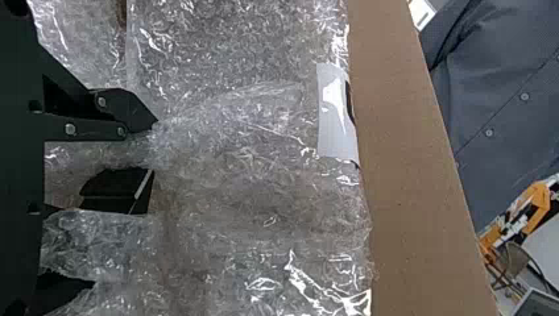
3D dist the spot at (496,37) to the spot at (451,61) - 4 in
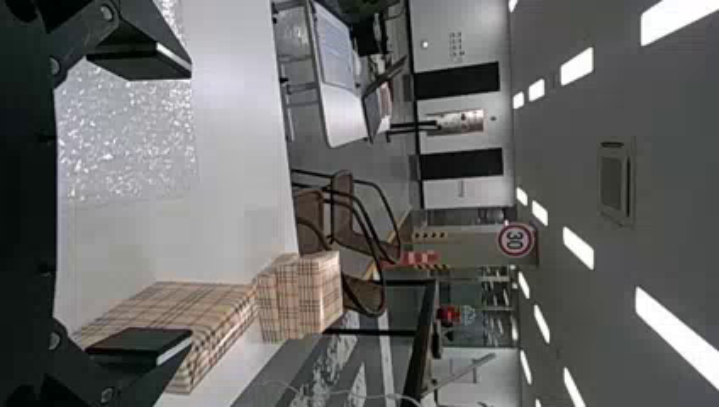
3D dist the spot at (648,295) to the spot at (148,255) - 156 in
